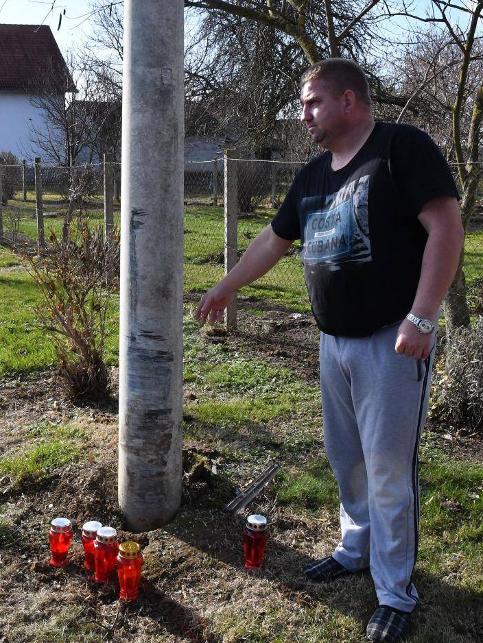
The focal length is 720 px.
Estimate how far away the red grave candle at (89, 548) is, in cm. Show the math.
Endpoints: (96, 520), (87, 569)
True size ≈ 20.9 cm
Apparent size = √((96 - 87)² + (569 - 520)²) = 50 px
Depth = focal length × true size / apparent size = 720 × 20.9 / 50 = 301.0 cm
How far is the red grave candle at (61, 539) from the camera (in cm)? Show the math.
Endpoints: (61, 517), (61, 566)
True size ≈ 21.1 cm
Apparent size = 566 - 517 = 49 px
Depth = focal length × true size / apparent size = 720 × 21.1 / 49 = 310.0 cm
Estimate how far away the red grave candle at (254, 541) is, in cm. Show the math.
Endpoints: (254, 514), (254, 569)
True size ≈ 22.8 cm
Apparent size = 569 - 514 = 55 px
Depth = focal length × true size / apparent size = 720 × 22.8 / 55 = 298.5 cm
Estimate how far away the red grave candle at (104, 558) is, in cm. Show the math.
Endpoints: (106, 526), (105, 583)
True size ≈ 23.4 cm
Apparent size = √((106 - 105)² + (583 - 526)²) = 57 px
Depth = focal length × true size / apparent size = 720 × 23.4 / 57 = 295.6 cm
